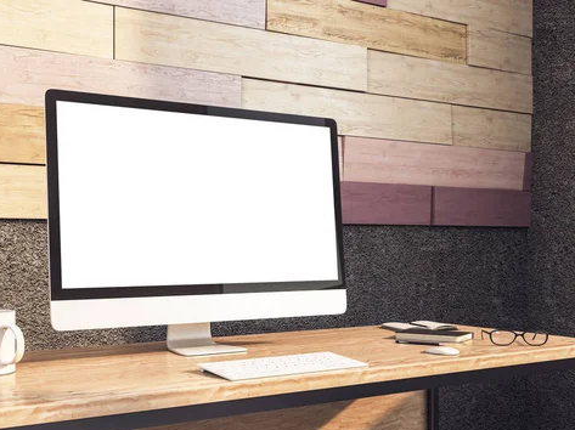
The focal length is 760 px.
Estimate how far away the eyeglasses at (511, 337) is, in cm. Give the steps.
Opposite edges: (481, 335), (548, 340)
True span ≈ 15.1 cm
Span in the image = √((548 − 481)² + (340 − 335)²) = 67 px
Depth = focal length × true span ÷ span in the image = 760 × 15.1 ÷ 67 = 171.3 cm
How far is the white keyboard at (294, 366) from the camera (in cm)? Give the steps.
Opposite edges: (209, 373), (357, 359)
True span ≈ 24.6 cm
Span in the image = √((357 − 209)² + (373 − 359)²) = 149 px
Depth = focal length × true span ÷ span in the image = 760 × 24.6 ÷ 149 = 125.5 cm
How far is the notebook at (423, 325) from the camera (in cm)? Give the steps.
Opposite edges: (380, 326), (455, 325)
True span ≈ 18.2 cm
Span in the image = √((455 − 380)² + (326 − 325)²) = 75 px
Depth = focal length × true span ÷ span in the image = 760 × 18.2 ÷ 75 = 184.4 cm
